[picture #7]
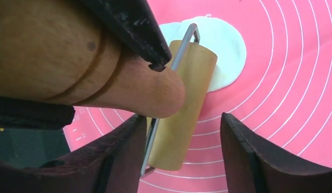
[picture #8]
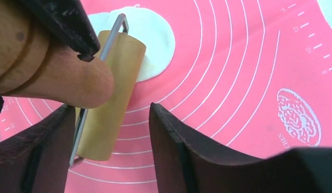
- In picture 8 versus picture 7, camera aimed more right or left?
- Right.
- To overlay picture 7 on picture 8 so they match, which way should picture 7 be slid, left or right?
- Left.
